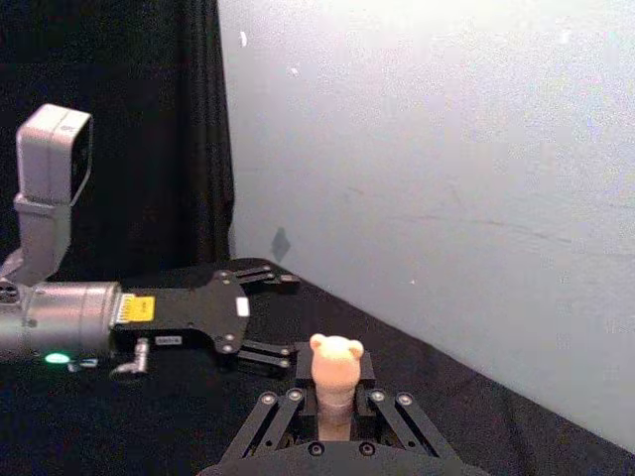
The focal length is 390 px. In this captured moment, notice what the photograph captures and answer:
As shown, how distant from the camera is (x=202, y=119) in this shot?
0.847 m

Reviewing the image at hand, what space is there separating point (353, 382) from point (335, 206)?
20.17 inches

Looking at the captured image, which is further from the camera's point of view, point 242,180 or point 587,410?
point 242,180

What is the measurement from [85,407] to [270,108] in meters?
0.567

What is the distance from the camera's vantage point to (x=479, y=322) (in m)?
0.458

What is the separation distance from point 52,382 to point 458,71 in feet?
1.854

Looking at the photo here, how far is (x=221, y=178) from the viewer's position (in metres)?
0.893

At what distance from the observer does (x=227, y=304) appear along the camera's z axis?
1.013 ft

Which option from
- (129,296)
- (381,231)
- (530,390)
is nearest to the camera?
(129,296)

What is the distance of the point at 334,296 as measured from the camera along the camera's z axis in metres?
0.654

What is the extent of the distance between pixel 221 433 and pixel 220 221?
61.7 centimetres

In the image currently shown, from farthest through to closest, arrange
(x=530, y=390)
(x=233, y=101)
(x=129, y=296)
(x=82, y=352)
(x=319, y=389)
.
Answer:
(x=233, y=101)
(x=530, y=390)
(x=129, y=296)
(x=82, y=352)
(x=319, y=389)

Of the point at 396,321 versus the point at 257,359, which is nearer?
the point at 257,359

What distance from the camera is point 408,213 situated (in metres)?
0.520

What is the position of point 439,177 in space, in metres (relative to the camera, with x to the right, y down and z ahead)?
(0.151, -0.074, 0.473)

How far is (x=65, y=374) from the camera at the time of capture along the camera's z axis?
43.8 cm

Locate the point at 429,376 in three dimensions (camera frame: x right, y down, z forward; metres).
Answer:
(0.132, 0.159, 0.448)

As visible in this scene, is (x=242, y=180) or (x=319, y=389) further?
(x=242, y=180)

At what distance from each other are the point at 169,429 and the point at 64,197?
9.98 inches

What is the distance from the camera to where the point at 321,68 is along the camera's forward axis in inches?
24.07

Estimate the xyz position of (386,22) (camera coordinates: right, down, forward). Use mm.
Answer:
(92, -279, 500)

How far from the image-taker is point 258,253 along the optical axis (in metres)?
0.870

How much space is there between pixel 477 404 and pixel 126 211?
2.456 feet
